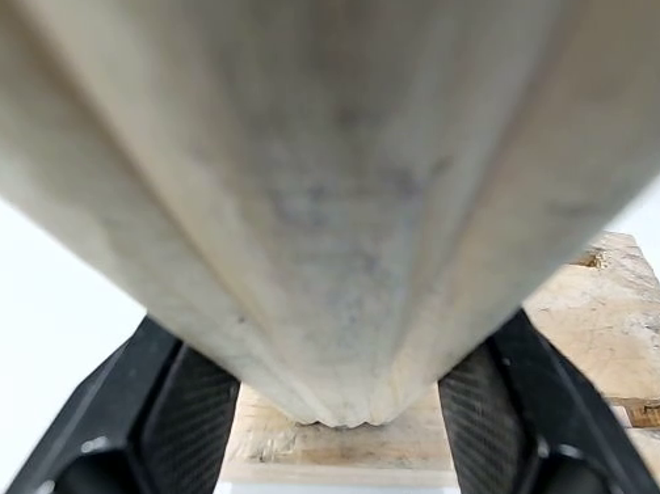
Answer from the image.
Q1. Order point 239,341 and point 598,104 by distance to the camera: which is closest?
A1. Point 598,104 sits closer.

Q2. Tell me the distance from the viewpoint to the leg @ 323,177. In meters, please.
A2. 0.037 metres from the camera.

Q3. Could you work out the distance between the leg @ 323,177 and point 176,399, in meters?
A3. Best guess: 0.045 metres.

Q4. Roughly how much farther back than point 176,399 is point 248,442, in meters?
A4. Depth difference is 0.044 metres.

